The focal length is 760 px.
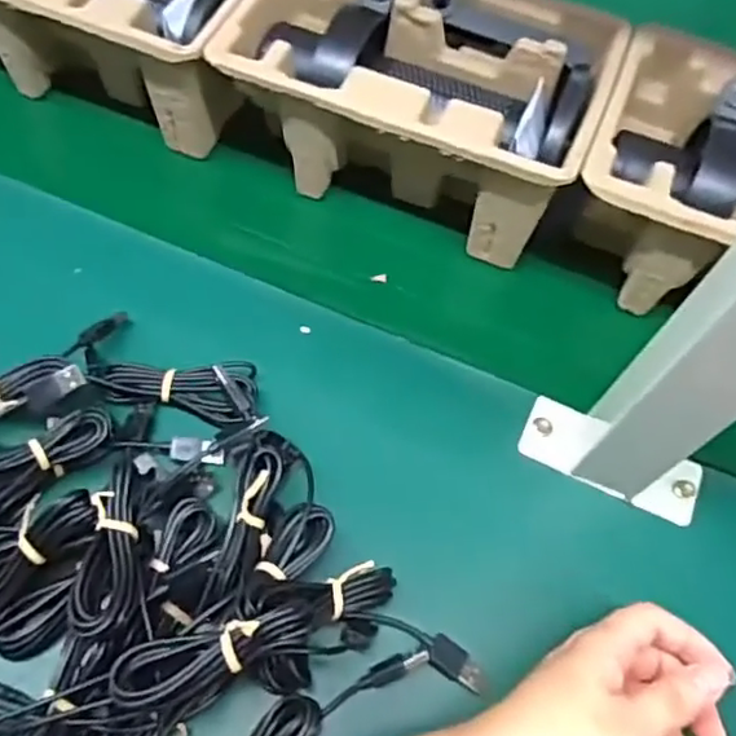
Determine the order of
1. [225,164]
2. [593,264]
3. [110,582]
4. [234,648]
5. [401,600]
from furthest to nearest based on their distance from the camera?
[225,164] > [593,264] > [401,600] > [110,582] > [234,648]

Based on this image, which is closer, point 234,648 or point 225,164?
point 234,648

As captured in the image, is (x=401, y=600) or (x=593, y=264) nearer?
(x=401, y=600)

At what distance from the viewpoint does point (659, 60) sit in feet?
1.593

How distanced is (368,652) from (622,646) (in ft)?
0.407

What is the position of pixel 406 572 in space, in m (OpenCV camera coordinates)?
(0.022, 0.120, 0.456)

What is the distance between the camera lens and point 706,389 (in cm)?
32.8

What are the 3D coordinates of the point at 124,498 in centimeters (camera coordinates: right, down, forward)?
(-11.9, 6.4, 36.8)

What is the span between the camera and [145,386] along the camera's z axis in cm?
43.7

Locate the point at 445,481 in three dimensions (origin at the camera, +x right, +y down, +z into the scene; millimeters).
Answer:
(47, 70, 474)

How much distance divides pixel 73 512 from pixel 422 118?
28.7cm

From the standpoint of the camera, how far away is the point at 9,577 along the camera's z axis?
36.7cm

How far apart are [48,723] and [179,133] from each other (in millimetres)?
365

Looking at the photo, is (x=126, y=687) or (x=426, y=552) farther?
(x=426, y=552)

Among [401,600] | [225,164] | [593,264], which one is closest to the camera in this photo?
[401,600]

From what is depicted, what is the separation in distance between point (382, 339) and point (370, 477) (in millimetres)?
88

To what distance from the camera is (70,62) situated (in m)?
0.527

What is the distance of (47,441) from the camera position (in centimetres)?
39.2

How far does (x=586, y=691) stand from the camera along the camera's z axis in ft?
1.089

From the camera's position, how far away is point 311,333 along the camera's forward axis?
472 mm

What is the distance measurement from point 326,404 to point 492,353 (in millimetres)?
131

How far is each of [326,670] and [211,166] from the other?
0.366 m

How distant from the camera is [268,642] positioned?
0.326 meters
